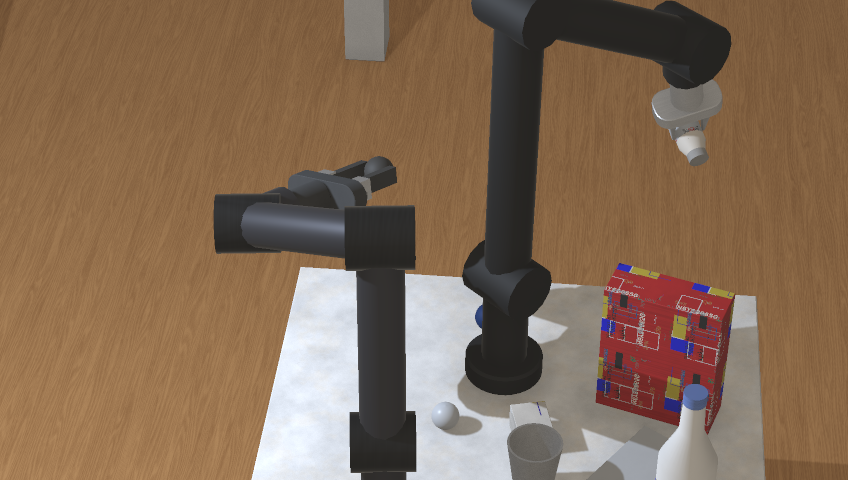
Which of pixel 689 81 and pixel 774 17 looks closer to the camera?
pixel 689 81

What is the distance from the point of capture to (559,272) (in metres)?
4.209

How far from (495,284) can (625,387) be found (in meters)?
0.245

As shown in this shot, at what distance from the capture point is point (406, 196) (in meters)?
4.413

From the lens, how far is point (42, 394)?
3.914 metres

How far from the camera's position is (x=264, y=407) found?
3.886 meters

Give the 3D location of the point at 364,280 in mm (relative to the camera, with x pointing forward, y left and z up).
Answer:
(2481, 73, -50)

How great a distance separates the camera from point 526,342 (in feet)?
9.551

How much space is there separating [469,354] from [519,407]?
0.136 metres

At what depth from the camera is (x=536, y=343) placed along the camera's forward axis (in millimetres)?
2953

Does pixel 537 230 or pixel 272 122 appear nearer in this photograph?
pixel 537 230

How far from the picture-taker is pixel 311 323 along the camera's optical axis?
304.0 cm

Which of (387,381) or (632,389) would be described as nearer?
(387,381)

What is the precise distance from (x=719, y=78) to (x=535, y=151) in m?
2.172

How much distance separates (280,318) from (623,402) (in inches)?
52.87

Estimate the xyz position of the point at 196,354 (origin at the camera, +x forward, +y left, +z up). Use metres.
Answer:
(4.006, 0.453, -0.228)

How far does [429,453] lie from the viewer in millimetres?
2823
